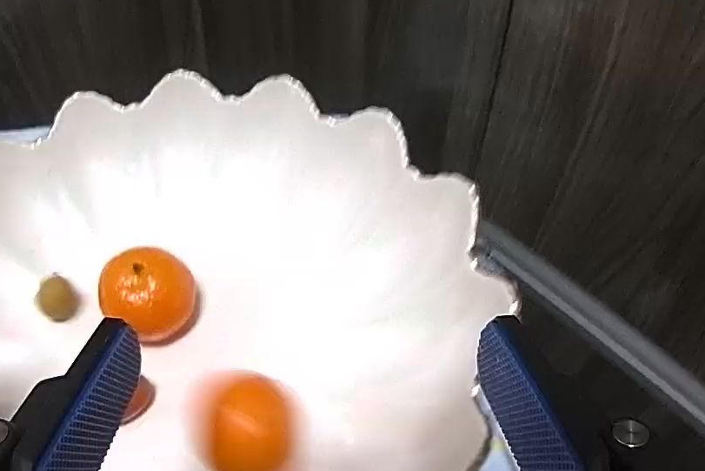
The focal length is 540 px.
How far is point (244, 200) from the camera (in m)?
0.304
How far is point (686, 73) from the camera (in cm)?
21.0
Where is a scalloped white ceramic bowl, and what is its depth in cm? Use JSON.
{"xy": [341, 284], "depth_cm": 26.8}
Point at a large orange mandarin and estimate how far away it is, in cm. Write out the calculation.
Pixel: (148, 287)
Edge pixels: (107, 263), (189, 320)
Size in pixels = √((189 − 107)² + (320 − 263)²) = 100 px
True size ≈ 4.6 cm
Depth = focal length × true size ÷ size in pixels = 540 × 4.6 ÷ 100 = 24.8 cm
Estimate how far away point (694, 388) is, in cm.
26.8
